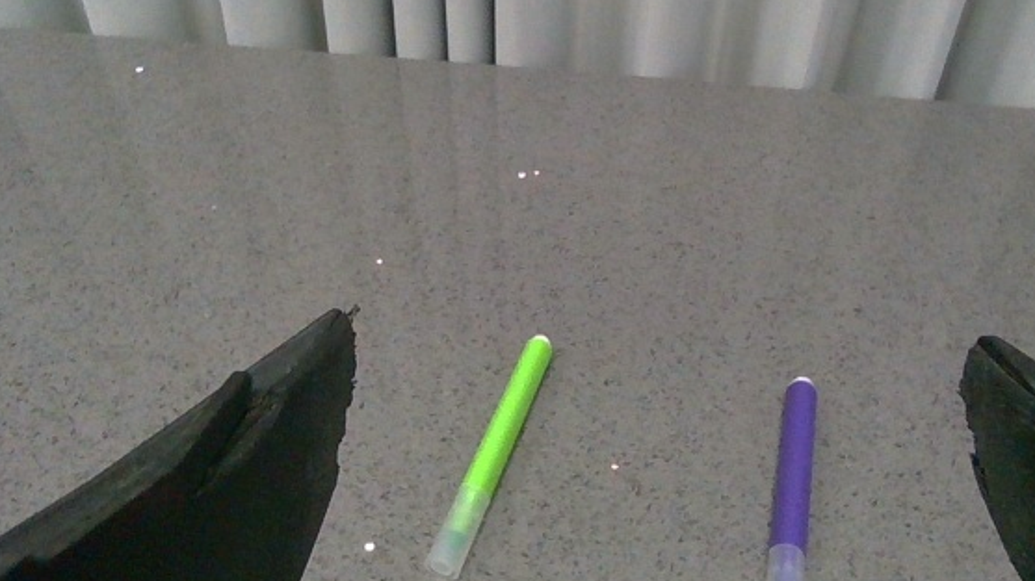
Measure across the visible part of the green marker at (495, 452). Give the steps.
Actual size ≈ 12.8 cm
Opposite edges: (439, 574), (547, 340)
Size in pixels = √((547 - 439)² + (574 - 340)²) = 258 px
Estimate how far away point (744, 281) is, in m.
0.468
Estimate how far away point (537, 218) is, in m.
0.518
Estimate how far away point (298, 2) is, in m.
0.723
